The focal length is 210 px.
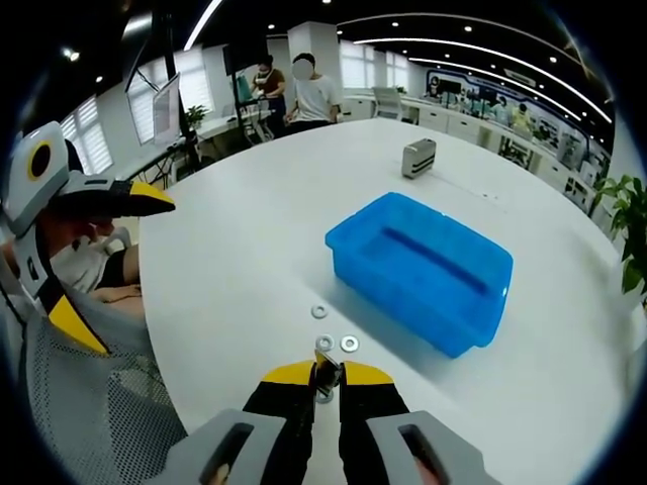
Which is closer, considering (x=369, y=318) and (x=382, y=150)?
(x=369, y=318)

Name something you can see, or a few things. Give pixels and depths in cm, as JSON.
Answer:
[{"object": "washers", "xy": [324, 344], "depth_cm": 17.7}, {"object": "container", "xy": [425, 265], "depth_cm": 22.7}]

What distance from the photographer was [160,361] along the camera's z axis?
0.157 meters

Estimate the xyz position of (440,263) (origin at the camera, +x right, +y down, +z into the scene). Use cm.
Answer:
(13.3, 0.7, 22.6)

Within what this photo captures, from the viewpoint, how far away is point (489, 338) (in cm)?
11.0

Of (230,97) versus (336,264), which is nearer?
(336,264)

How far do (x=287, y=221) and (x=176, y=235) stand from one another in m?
0.208

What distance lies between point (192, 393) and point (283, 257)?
185 mm

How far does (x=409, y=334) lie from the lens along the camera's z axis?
0.175 m

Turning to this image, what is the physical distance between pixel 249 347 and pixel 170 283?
15.9cm

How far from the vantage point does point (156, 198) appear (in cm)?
13.5

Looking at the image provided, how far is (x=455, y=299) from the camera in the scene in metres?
0.193

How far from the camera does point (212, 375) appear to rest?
15.4cm

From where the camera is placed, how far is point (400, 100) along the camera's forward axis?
1.916m

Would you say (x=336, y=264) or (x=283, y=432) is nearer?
(x=283, y=432)

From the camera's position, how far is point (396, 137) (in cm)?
62.4

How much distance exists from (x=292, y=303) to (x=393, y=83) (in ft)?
19.607

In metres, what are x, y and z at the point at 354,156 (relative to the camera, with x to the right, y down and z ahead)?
(0.069, -0.250, 0.486)
